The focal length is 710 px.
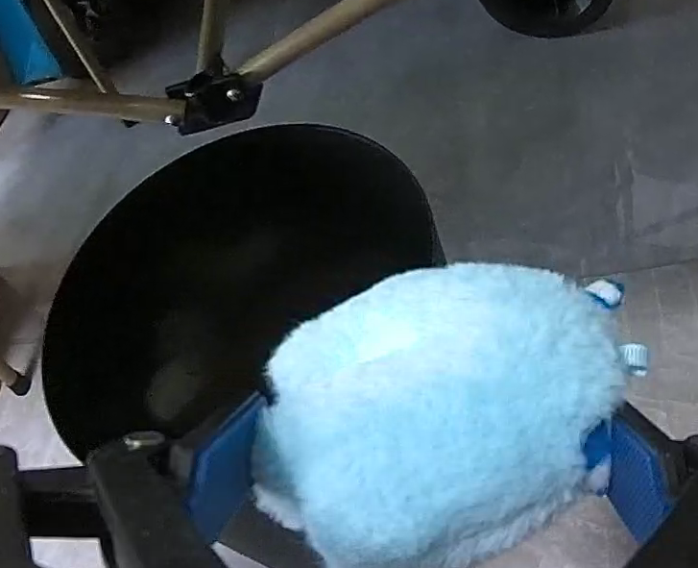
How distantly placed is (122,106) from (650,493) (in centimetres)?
35.0

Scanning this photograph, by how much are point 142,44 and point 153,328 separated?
82.3 cm

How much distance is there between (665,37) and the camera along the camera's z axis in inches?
28.75

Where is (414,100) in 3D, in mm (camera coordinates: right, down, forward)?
(73, -210, 801)

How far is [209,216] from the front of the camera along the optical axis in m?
0.439

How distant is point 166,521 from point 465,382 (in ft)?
0.183

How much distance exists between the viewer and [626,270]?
582 mm

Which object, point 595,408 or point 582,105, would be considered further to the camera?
point 582,105

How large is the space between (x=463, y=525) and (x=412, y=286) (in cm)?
4.6

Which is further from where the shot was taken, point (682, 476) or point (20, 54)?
point (20, 54)

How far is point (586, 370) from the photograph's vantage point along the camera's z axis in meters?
0.117

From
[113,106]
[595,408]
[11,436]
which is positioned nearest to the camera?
[595,408]

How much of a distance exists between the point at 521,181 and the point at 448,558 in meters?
0.606

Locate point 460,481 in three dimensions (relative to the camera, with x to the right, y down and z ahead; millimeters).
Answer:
(17, 31, 108)

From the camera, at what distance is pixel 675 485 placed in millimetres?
88

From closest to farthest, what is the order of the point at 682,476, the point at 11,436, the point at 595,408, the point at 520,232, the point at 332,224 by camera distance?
1. the point at 682,476
2. the point at 595,408
3. the point at 332,224
4. the point at 520,232
5. the point at 11,436

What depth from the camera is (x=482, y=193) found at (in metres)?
0.687

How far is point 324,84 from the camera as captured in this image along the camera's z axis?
0.876 m

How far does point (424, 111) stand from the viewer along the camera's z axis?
783 millimetres

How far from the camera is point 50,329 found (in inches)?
14.19

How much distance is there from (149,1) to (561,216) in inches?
24.88

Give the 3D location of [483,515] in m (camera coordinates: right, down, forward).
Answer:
(0.021, 0.038, 0.110)
